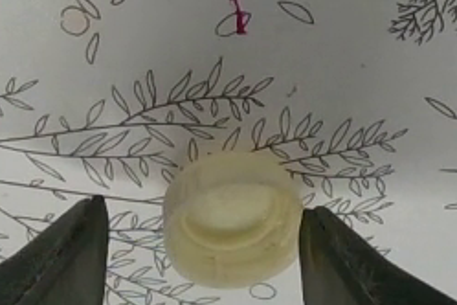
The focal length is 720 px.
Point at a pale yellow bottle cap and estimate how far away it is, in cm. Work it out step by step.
Pixel: (234, 203)
Edge pixels: (233, 153), (233, 287)
Size in pixels = 287 - 153 = 134 px
Physical size ~ 2.8 cm
Depth = focal length * physical size / size in pixels = 720 * 2.8 / 134 = 15.0 cm
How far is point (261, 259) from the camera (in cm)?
15.2
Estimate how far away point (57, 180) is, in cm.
16.1
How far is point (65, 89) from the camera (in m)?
0.148
